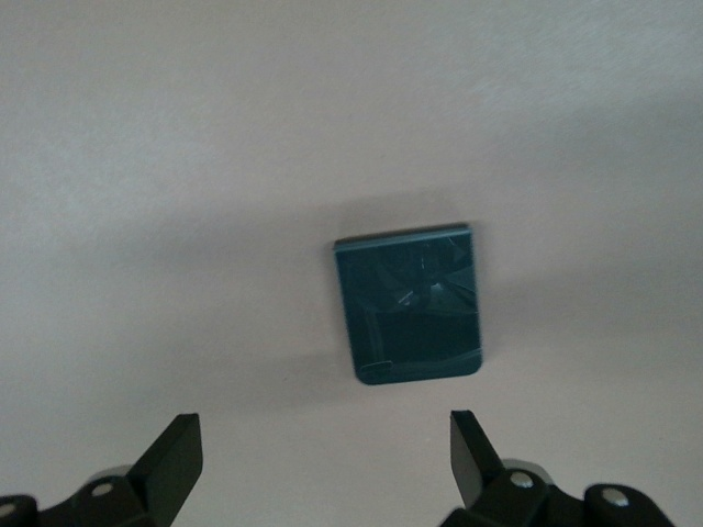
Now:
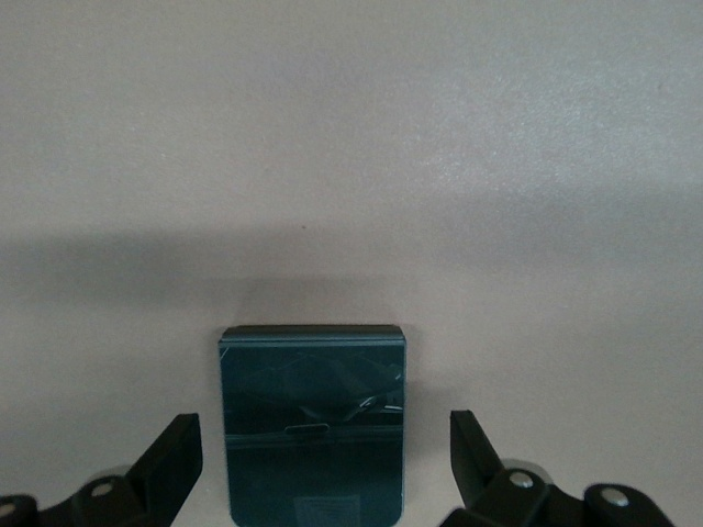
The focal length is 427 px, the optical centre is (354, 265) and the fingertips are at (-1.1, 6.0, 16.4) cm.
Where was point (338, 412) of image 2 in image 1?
[427, 291]
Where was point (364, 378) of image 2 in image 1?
[443, 263]
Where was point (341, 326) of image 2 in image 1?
[422, 228]
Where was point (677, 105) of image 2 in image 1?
[683, 5]
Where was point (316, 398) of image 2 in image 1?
[409, 282]
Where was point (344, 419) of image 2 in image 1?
[431, 296]
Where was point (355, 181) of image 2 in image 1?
[419, 114]
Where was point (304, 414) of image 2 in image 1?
[402, 295]
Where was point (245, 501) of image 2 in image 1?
[365, 364]
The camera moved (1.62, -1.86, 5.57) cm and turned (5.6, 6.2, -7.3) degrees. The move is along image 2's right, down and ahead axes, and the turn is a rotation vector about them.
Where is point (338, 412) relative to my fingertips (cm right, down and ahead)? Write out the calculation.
In image 1: (427, 291)
Lens distortion: small
Corrected for the turn = (427, 291) rotated by (-5.6, -6.2, 7.3) degrees = (374, 339)
Disparity in y = 339 − 412 = -73 px
Pixels from centre = 339 − 265 = 74 px
Depth = (focal length × move down − pixels from centre × move ahead) / disparity = (427 × (-1.86) − 74 × 5.57) / (-73) = (-794.22 − 412.18) / (-73) = -1206.4 / (-73) = 16.5 cm
Right of the camera = (x − centre x) × depth / focal length = (338 − 354) × 16.5 / 427 = -0.6 cm
Down from the camera = (y − centre y) × depth / focal length = (412 − 265) × 16.5 / 427 = 5.7 cm
From the fingertips = (right, down, depth) − fingertips = (-0.6, 5.7, 16.5) − (-1.1, 6.0, 16.4) = (0.5, -0.3, 0.1) cm
Between the fingers? yes
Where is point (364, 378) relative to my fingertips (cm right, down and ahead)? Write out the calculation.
In image 1: (443, 263)
Lens distortion: small
Corrected for the turn = (443, 263) rotated by (-5.6, -6.2, 7.3) degrees = (393, 313)
Disparity in y = 313 − 378 = -65 px
Pixels from centre = 313 − 265 = 48 px
Depth = (focal length × move down − pixels from centre × move ahead) / disparity = (427 × (-1.86) − 48 × 5.57) / (-65) = (-794.22 − 267.36) / (-65) = -1061.58 / (-65) = 16.3 cm
Right of the camera = (x − centre x) × depth / focal length = (364 − 354) × 16.3 / 427 = 0.4 cm
Down from the camera = (y − centre y) × depth / focal length = (378 − 265) × 16.3 / 427 = 4.3 cm
From the fingertips = (right, down, depth) − fingertips = (0.4, 4.3, 16.3) − (-1.1, 6.0, 16.4) = (1.5, -1.7, -0.1) cm
Between the fingers? maybe
